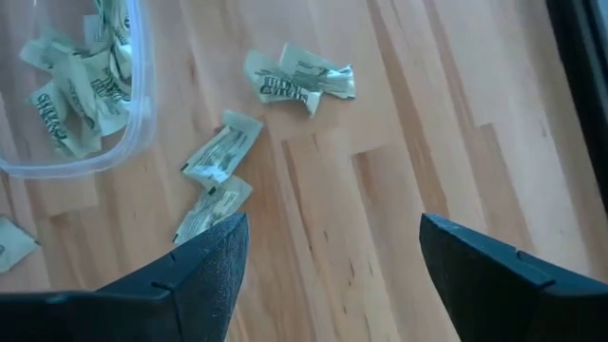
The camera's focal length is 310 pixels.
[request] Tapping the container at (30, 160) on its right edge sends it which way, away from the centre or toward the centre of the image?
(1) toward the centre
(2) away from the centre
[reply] 2
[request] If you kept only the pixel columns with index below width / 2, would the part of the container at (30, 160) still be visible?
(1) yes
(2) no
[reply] 1
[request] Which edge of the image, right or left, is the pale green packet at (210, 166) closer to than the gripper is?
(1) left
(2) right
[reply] 1
